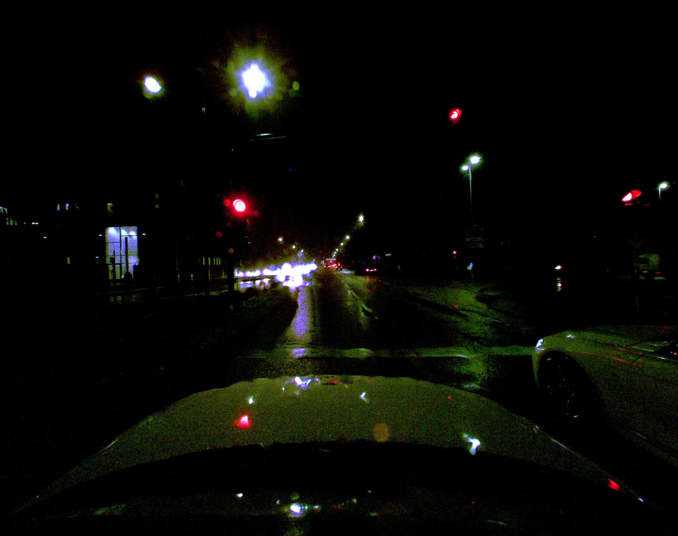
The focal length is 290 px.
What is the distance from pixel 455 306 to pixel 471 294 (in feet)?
15.1

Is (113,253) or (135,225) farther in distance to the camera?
(135,225)

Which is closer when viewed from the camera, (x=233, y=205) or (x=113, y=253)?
(x=233, y=205)

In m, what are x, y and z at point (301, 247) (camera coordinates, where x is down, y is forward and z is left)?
(-2.85, 41.94, 5.55)

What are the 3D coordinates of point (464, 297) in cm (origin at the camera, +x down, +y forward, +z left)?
(129, 1328, -559)

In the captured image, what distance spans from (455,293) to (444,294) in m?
0.54

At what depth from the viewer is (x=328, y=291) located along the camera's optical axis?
55.8 feet

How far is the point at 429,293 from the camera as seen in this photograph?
14897mm

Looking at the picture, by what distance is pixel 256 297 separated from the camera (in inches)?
433

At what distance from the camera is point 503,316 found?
336 inches

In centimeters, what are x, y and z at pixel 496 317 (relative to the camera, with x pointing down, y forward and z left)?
(137, 843, -443)

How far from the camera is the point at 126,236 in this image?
27.6 metres

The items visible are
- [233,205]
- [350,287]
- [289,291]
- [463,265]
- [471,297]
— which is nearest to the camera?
[233,205]

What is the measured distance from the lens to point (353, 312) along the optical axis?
9577 mm

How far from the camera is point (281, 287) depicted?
56.1 feet

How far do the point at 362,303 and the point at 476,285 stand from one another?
10195mm

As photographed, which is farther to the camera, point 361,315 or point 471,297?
point 471,297

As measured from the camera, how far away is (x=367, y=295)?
47.5 ft

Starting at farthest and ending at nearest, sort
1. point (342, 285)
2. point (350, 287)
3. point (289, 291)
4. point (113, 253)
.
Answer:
point (113, 253)
point (342, 285)
point (350, 287)
point (289, 291)

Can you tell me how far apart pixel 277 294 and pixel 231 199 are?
5625 mm

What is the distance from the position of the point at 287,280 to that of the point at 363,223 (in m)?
44.0

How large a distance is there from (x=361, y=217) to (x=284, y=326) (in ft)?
156

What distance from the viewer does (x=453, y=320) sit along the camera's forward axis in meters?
8.07
